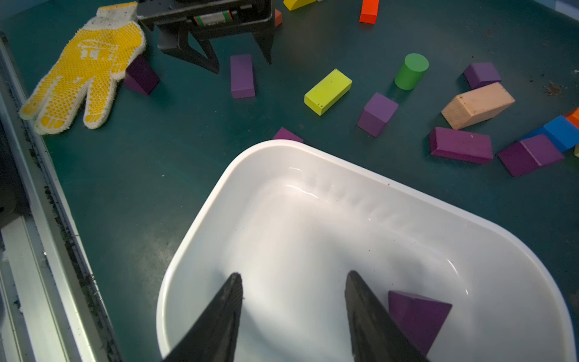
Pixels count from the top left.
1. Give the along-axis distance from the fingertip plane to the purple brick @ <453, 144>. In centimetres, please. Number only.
16.2
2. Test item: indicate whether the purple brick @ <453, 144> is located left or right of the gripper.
right
